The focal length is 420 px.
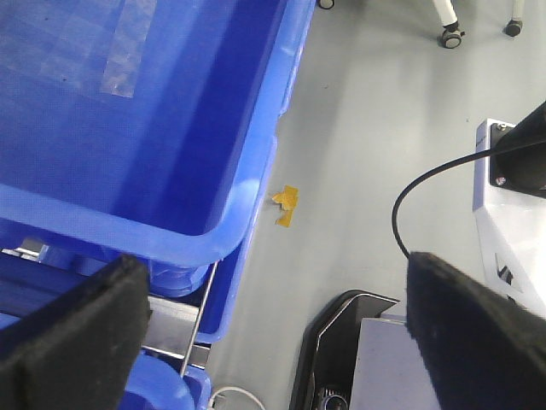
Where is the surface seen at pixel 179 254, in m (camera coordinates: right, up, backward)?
(-0.044, -0.031, -0.195)

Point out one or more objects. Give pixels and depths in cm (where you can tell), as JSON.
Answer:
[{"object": "blue crate", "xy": [171, 128], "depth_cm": 40.4}, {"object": "black cable", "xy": [394, 215]}]

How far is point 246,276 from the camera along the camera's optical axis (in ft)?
3.703

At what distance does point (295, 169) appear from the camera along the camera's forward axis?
1278 millimetres

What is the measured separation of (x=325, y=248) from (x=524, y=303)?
71.1 cm

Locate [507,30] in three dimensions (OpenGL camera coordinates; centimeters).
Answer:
(91.2, 61.5, -165.8)

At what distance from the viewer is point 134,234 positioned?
0.195 metres

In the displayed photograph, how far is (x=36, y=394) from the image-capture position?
0.065 metres

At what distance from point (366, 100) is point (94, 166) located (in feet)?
3.909

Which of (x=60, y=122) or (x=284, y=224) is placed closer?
(x=60, y=122)

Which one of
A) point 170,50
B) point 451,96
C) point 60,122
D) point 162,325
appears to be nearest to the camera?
point 162,325

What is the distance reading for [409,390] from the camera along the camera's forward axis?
0.730 metres

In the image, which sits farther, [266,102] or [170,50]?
[170,50]

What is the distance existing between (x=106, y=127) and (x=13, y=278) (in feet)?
0.479

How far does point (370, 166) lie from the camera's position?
1.325m

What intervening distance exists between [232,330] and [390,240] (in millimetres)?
520

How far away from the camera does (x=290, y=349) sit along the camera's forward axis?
3.533 feet

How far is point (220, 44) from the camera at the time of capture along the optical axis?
450mm
